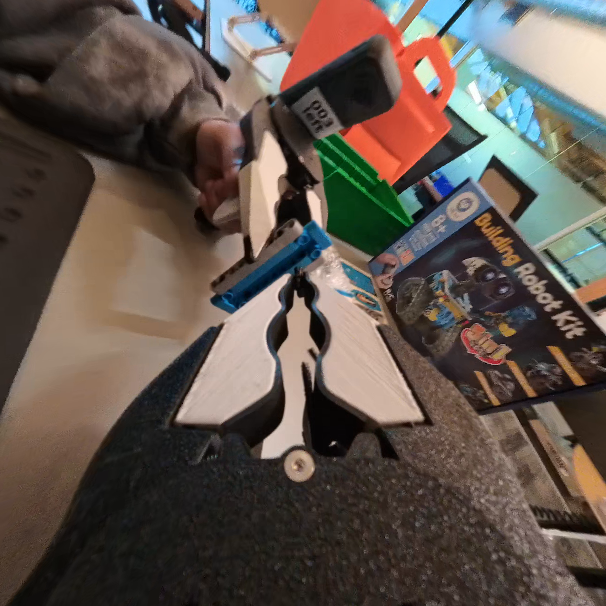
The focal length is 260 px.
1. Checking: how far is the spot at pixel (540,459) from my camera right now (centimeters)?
around 273.6 centimeters
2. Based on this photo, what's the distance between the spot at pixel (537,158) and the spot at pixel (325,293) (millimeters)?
around 5223 millimeters
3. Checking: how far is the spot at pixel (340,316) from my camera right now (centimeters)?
around 10.0 centimeters
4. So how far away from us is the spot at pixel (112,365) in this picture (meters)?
around 0.163 meters
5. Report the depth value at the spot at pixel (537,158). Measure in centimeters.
around 361.1 centimeters
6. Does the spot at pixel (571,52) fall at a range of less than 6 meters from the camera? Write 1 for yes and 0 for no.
1
